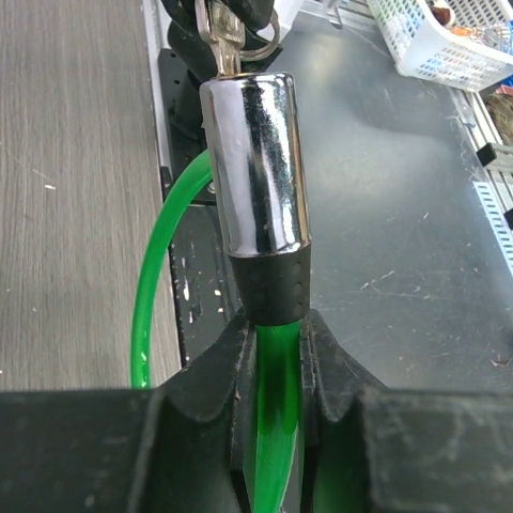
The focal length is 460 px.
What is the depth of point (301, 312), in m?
0.116
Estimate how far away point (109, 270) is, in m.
0.385
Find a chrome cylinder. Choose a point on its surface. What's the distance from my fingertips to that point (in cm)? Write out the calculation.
Where the fingertips would meet: at (273, 314), depth: about 14.9 cm
Chrome cylinder: at (247, 100), depth: about 9.6 cm
Ahead = object depth - fingertip depth = 9.6 - 14.9 = -5.3 cm
Right of the fingertips: about -0.4 cm
Down from the fingertips: about -5.1 cm
Distance = sqrt(ahead^2 + right^2 + down^2) = sqrt((-5.3)^2 + (-0.4)^2 + (-5.1)^2) = 7.4 cm
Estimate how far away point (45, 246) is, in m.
0.370
